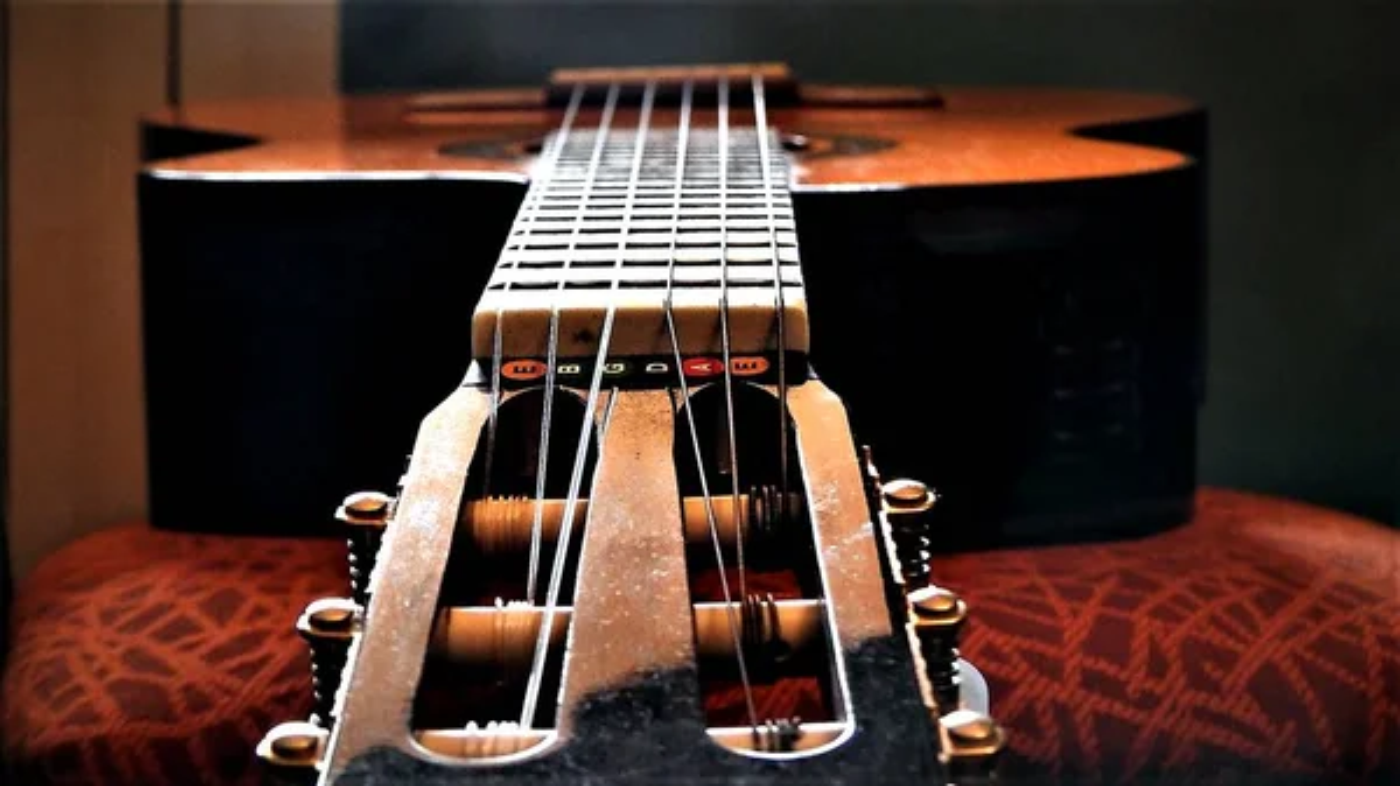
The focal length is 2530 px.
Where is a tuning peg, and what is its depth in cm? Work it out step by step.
Position in the image: (327, 649)
Edge pixels: (323, 724), (332, 598)
Size in pixels = √((332 - 323)² + (724 - 598)²) = 126 px
Real size ≈ 2.2 cm
Depth = focal length × real size / size in pixels = 2530 × 2.2 / 126 = 44.2 cm
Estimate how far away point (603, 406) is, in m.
0.502
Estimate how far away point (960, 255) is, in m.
0.654
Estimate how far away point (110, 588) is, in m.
0.660
